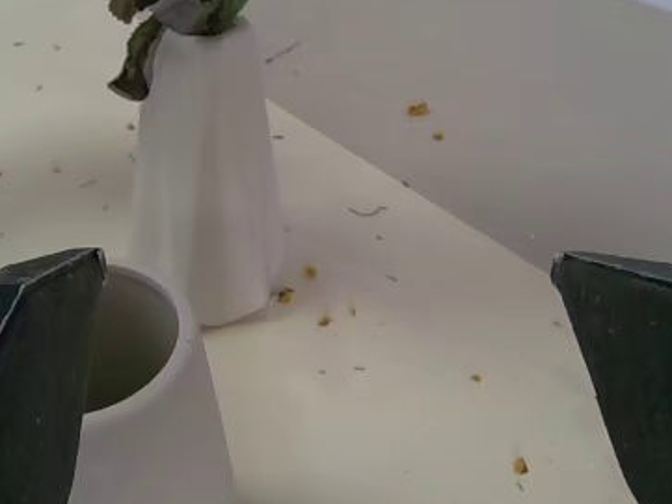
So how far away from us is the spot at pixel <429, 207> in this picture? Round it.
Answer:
It's 0.44 metres away.
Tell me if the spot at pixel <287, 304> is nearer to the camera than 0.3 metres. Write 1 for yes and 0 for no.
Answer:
0
